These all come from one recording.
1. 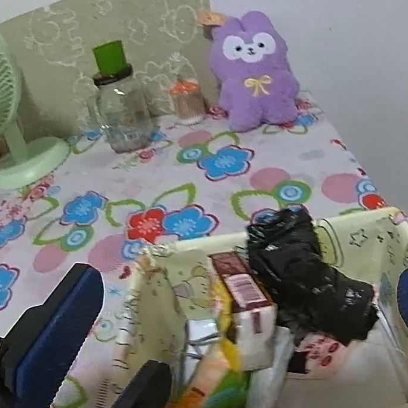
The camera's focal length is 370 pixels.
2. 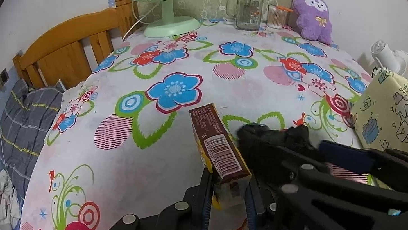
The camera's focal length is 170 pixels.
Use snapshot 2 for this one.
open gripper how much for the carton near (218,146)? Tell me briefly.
Probably around 23 mm.
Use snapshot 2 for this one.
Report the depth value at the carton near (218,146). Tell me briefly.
Maybe 109 mm.
